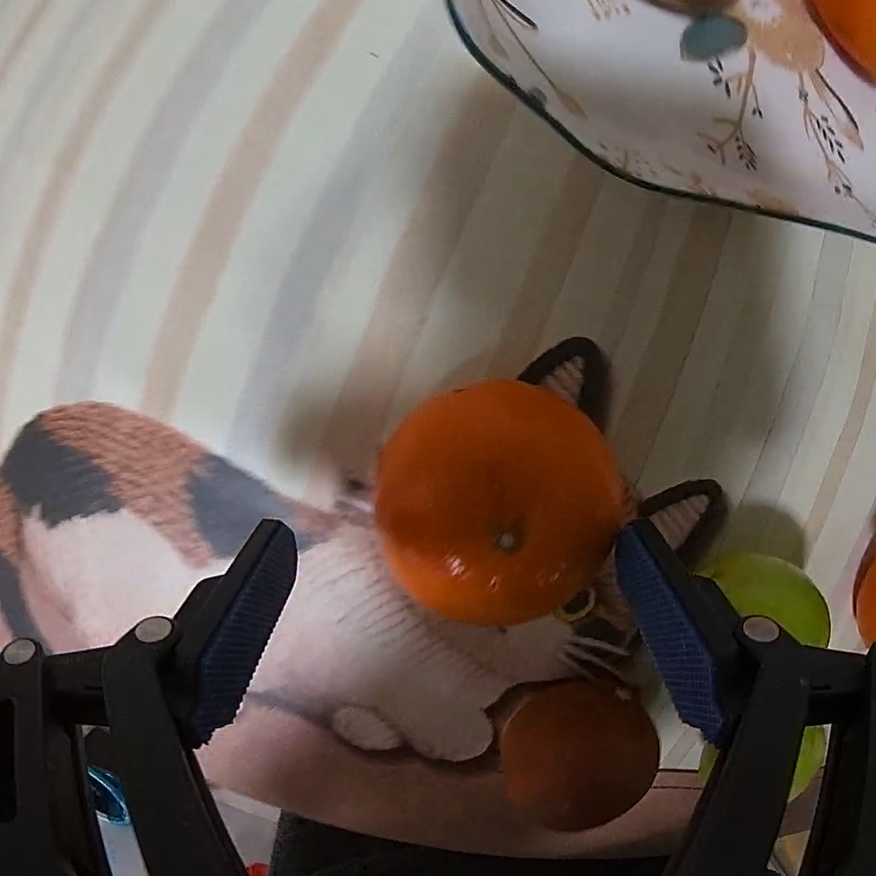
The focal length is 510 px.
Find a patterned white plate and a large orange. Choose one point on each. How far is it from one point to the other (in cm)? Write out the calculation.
Patterned white plate: pixel (739, 108), depth ≈ 14.0 cm
Large orange: pixel (498, 485), depth ≈ 10.9 cm
Offset across the image ≈ 15.0 cm
Depth offset = 14.0 - 10.9 = 3.1 cm
Straight-line distance = √(offset across the image² + depth offset²) = √(15.0² + 3.1²) = 15.3 cm
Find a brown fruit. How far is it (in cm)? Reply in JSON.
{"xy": [581, 741], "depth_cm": 12.1}
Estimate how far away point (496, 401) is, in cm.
11.8
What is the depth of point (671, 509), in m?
0.156
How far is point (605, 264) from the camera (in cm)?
14.9
